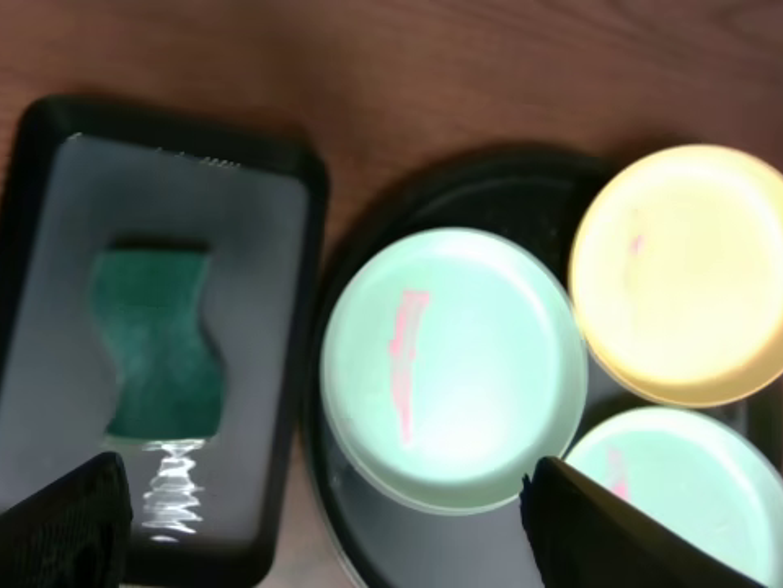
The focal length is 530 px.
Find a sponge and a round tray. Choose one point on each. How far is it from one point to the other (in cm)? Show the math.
Sponge: at (149, 280), depth ≈ 31.6 cm
Round tray: at (514, 193), depth ≈ 39.5 cm
Difference in the image plane ≈ 25.5 cm
Depth difference = 39.5 - 31.6 = 7.9 cm
Straight-line distance = √(difference in the image plane² + depth difference²) = √(25.5² + 7.9²) = 26.7 cm
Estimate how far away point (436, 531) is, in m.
0.356
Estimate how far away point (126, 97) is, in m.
0.359
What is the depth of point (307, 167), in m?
0.354
